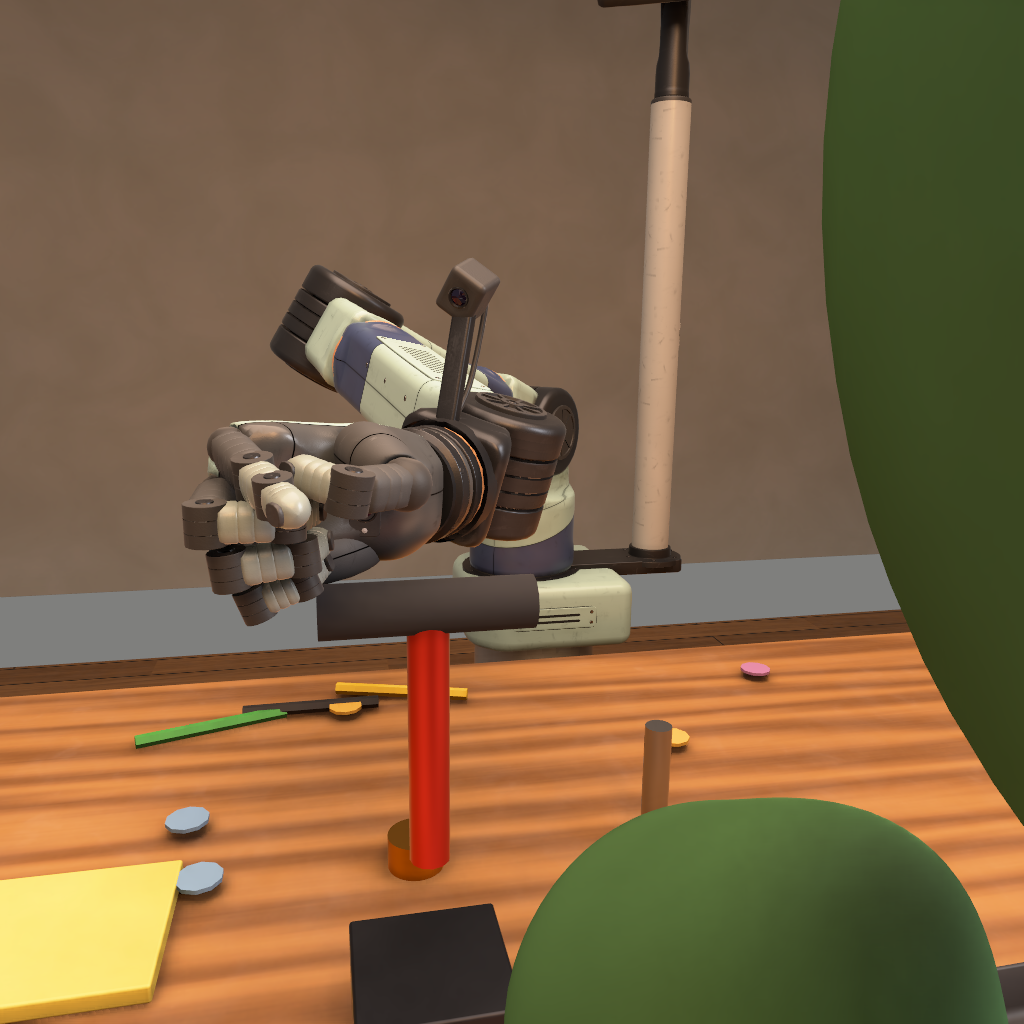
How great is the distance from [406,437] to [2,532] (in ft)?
12.02

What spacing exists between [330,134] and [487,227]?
0.72 meters

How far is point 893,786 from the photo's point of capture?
0.73 metres

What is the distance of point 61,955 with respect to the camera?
1.653ft

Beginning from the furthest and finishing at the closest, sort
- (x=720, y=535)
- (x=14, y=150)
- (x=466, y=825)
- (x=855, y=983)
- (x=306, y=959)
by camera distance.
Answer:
(x=720, y=535) → (x=14, y=150) → (x=466, y=825) → (x=306, y=959) → (x=855, y=983)

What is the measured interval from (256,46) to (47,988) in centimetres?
355.8

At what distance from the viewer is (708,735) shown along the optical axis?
0.81 metres

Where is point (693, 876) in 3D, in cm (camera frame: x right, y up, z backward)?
(2.5, -5.0, -11.7)

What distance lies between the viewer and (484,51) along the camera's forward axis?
3470 mm

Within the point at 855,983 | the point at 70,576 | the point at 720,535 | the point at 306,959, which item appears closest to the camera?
the point at 855,983

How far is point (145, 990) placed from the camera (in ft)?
1.58

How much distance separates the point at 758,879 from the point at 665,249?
1.10 metres

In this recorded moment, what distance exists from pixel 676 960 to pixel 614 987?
1.1 centimetres

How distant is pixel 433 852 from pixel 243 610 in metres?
0.16

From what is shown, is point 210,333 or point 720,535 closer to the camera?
point 210,333

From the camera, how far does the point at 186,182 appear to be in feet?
10.96

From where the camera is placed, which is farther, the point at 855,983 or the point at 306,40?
the point at 306,40

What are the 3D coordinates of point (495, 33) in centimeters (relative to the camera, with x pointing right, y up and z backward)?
(-6.7, 193.6, -346.5)

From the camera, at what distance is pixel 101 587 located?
359.1cm

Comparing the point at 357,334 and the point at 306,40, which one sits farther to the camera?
the point at 306,40

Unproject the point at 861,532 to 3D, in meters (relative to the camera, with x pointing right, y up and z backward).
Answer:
(1.765, -0.104, -4.325)

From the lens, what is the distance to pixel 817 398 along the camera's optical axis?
4.12 meters

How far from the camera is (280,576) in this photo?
12.96 inches
